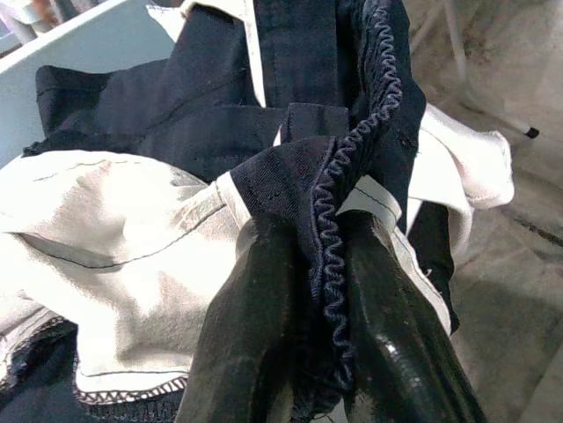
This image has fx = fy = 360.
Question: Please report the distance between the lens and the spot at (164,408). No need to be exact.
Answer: Approximately 93 mm.

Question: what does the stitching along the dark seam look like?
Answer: it's a wavy, zigzag line running along the edge of the fabric.

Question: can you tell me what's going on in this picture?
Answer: a black two-fingered gripper is holding the seam of a dark navy garment with cream-coloured fabric pieces, above a greyish floor.

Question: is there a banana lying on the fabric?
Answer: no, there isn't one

